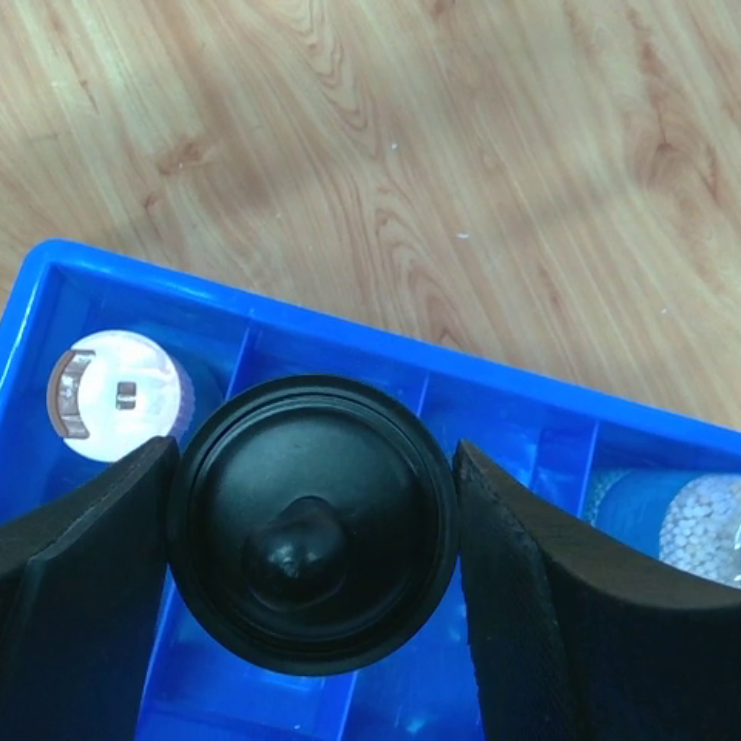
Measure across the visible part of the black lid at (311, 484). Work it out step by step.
Actual size ~ 6.0 cm
Edges: (311, 375), (311, 673)
Size in pixels = 673 - 375 = 298 px
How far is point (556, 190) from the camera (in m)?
0.39
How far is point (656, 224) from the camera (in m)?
0.39
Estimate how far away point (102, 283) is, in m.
0.27
